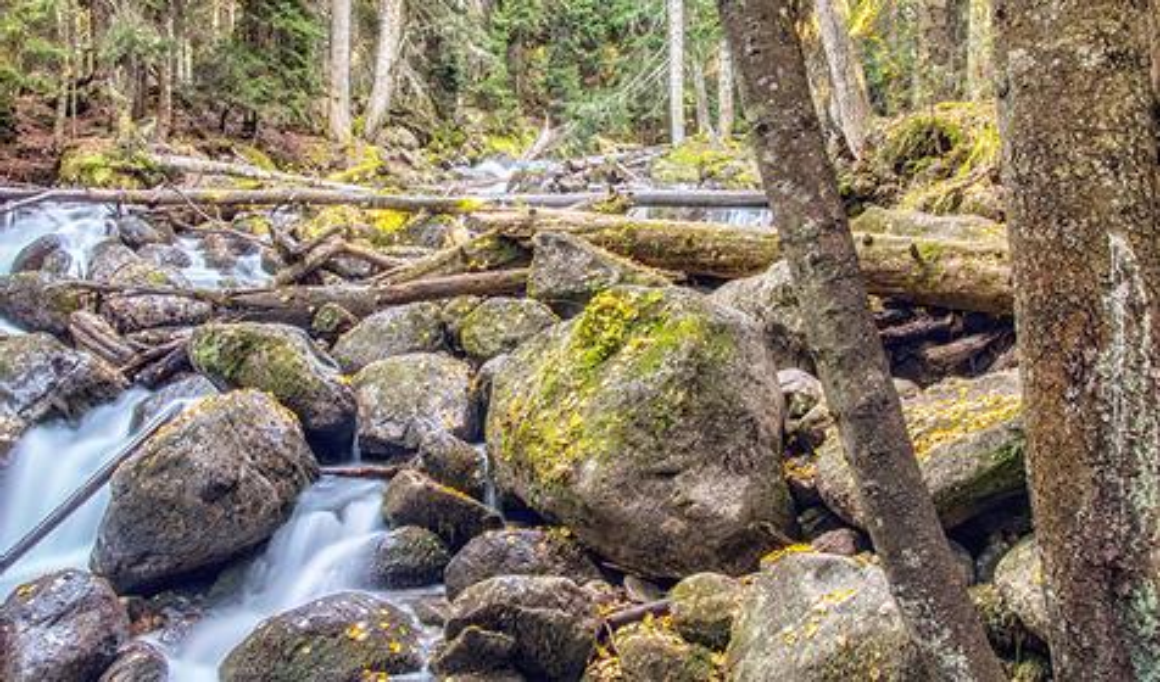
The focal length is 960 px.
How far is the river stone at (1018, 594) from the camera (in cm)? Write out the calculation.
Edges: (1029, 535), (1044, 640)
Actual size ≈ 40.3 cm
Size in the image = √((1044 − 1029)² + (640 − 535)²) = 106 px
Depth = focal length × actual size / size in the image = 960 × 40.3 / 106 = 365.0 cm
